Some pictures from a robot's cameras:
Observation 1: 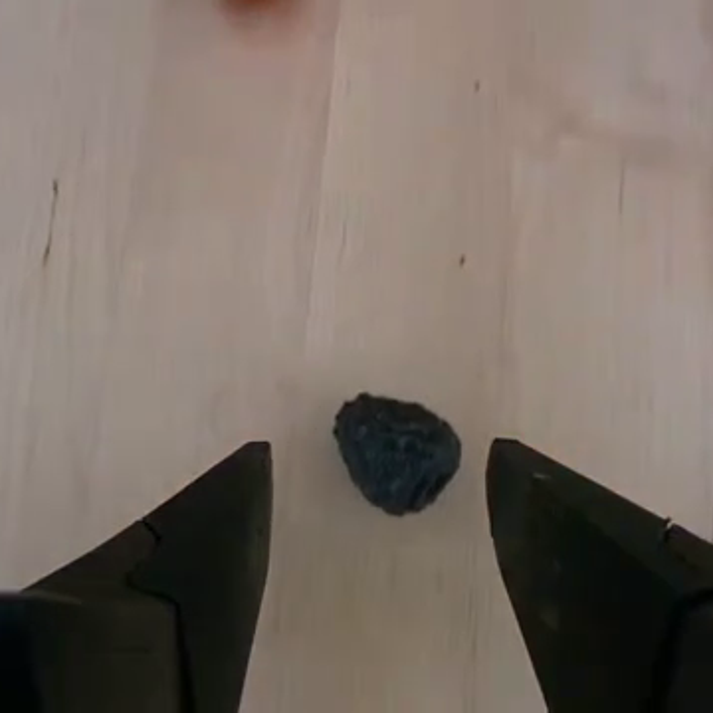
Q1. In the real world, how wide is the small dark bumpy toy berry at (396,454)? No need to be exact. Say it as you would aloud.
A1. twenty-eight millimetres

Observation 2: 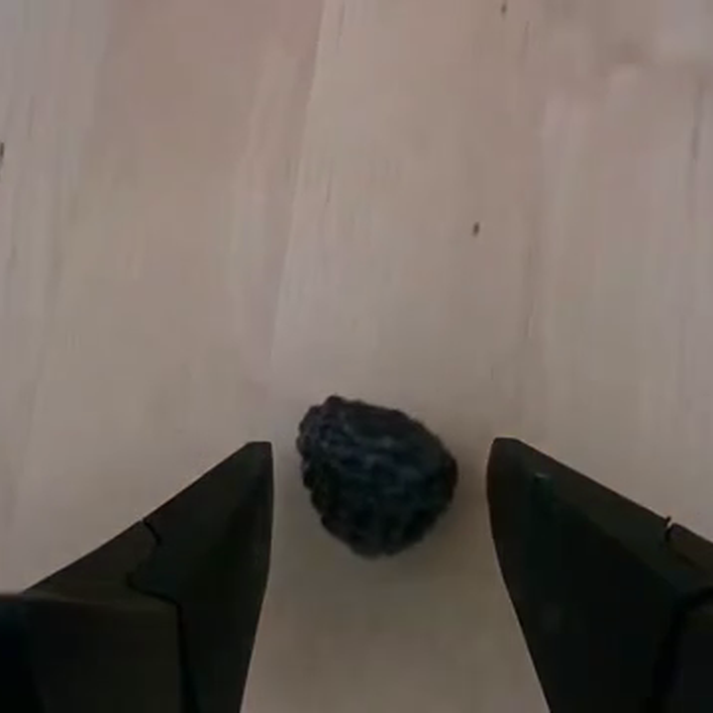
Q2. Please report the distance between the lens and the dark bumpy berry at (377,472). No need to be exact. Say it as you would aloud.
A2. one hundred millimetres

